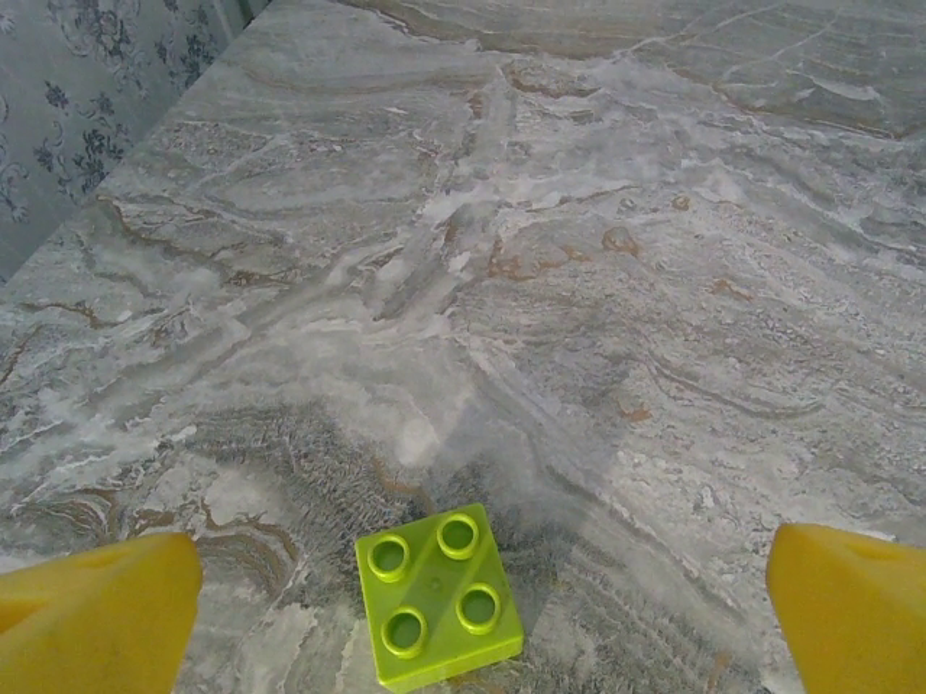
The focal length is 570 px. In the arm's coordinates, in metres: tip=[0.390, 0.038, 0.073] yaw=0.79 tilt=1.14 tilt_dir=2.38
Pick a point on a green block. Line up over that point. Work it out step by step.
Green block: at (437, 596)
Spot straight below the gripper: (484, 617)
Error right in the picture ≈ -0.011 m
Error up in the picture ≈ 0.005 m
Picture right, in the arm's axes = (cos(yaw), sin(yaw)) = (cos(0.79), sin(0.79)) = (0.704, 0.710)
Picture up, in the arm's axes = (-sin(yaw), cos(yaw)) = (-0.710, 0.704)
Move = error right × picture right + error up × picture up = -0.011 × (0.704, 0.710) + 0.005 × (-0.710, 0.704) = (-0.011, -0.004) m
Goal = tip + move = (0.390, 0.038) + (-0.011, -0.004) = (0.379, 0.034) m
Length of the move = √((-0.011)² + (-0.004)²) = 0.012 m
Lined up already (within 0.02 m)? 0.012 < 0.02, so yes
